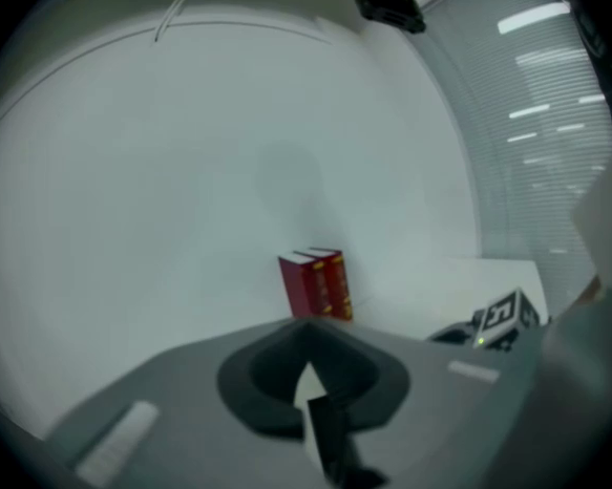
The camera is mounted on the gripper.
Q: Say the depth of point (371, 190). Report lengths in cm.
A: Around 59.4 centimeters.
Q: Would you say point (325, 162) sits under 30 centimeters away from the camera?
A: Nope.
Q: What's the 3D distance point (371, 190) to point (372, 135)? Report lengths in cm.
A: Around 27.8 centimeters.
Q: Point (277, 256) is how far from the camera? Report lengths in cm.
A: Around 44.5 centimeters.
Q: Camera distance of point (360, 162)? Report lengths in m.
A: Around 0.569 meters.
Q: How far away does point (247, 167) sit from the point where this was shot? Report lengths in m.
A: Around 0.397 meters.
